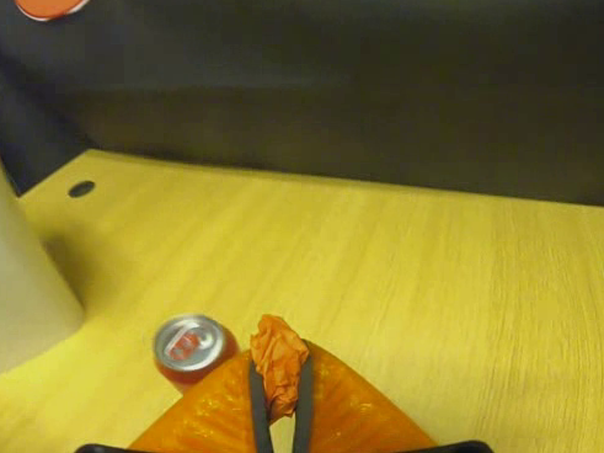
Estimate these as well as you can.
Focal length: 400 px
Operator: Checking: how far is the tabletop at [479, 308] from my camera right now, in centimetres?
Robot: Close to 36.7 cm.
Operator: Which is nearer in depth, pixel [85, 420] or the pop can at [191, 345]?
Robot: The pop can at [191, 345], I think.
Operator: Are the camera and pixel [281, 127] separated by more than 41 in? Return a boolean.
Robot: False
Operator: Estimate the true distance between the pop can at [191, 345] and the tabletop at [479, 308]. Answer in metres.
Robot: Estimated: 0.281 m.
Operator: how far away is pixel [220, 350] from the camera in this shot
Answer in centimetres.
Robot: Roughly 24.1 cm from the viewpoint.
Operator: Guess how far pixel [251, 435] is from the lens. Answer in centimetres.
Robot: 8.9 cm from the camera.
